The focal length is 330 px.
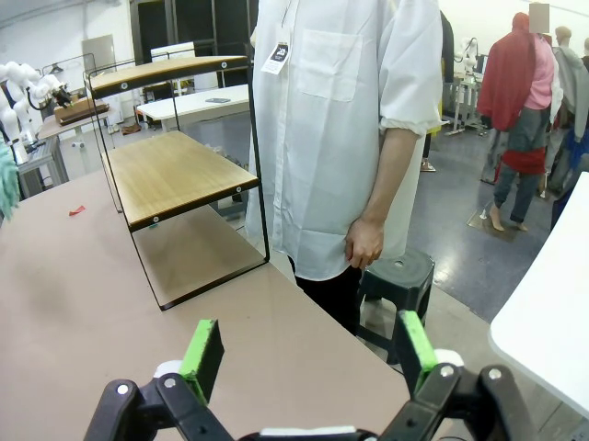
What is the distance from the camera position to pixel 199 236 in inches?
26.36

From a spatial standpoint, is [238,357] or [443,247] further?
[443,247]

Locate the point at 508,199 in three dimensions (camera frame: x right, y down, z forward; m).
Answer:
(1.799, -0.245, 2.384)

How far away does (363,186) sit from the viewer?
0.657 meters

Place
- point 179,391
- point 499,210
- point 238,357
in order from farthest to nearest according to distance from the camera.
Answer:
1. point 499,210
2. point 238,357
3. point 179,391

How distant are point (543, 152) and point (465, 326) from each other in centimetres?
128.7

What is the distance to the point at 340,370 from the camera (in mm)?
398

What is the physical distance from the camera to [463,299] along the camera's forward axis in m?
1.511

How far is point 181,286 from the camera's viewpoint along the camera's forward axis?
0.540 meters

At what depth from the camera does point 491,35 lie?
10.771 feet

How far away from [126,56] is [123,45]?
25.2cm

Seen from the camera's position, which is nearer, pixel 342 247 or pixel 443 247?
pixel 342 247

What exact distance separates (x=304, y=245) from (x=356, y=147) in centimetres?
25.5

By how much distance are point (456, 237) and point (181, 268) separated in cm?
187.1

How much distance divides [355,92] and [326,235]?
12.24 inches

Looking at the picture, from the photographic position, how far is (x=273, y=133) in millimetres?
706

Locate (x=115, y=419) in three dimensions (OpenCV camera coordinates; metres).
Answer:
(-0.052, 0.055, 0.075)

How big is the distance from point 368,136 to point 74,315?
0.629m

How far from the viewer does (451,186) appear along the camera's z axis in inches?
101.17

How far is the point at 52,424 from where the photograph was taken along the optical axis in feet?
0.986

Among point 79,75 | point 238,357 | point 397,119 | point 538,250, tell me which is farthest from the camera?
point 79,75

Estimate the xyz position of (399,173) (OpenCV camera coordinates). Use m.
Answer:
(0.198, -0.105, 0.599)
